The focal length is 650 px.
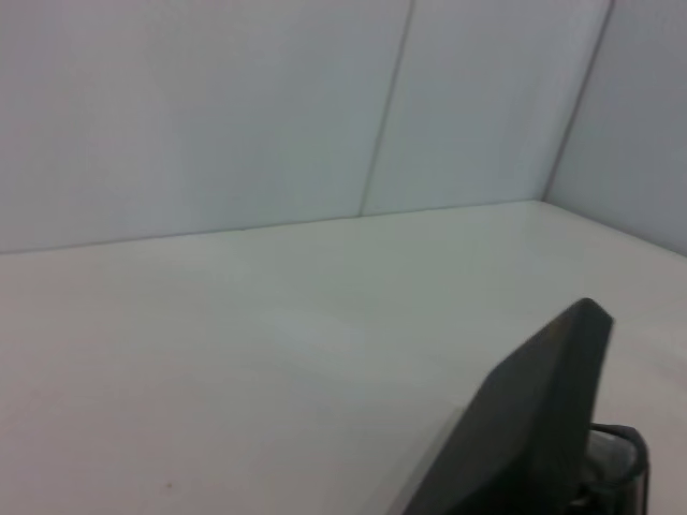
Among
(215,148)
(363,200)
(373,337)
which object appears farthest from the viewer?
(363,200)

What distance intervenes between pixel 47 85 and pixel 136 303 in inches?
4.85

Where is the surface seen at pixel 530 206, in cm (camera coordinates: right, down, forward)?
(25.0, -7.0, 84.6)

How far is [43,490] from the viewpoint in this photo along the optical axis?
0.224m

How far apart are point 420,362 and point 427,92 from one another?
12.14 inches

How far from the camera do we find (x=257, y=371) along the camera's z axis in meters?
0.325

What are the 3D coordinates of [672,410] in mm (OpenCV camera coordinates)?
(203, 91, 400)

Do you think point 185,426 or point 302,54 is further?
point 302,54

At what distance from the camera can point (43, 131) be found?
1.164 feet

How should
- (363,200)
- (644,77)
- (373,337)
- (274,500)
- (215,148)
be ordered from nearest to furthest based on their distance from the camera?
(274,500) < (373,337) < (215,148) < (363,200) < (644,77)

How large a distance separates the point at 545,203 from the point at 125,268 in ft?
2.131

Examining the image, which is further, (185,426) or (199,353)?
(199,353)

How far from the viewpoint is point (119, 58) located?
367 mm

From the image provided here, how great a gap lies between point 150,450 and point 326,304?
0.181 metres

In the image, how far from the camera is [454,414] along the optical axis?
13.06 inches

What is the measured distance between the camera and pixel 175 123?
413 mm

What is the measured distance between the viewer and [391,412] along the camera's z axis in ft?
1.051

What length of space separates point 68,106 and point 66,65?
22mm

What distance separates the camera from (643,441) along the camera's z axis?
35.0 cm

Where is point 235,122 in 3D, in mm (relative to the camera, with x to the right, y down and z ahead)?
(-69, -95, 448)

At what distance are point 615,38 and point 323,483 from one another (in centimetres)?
74.2

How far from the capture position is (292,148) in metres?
0.500

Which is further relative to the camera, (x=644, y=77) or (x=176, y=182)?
(x=644, y=77)
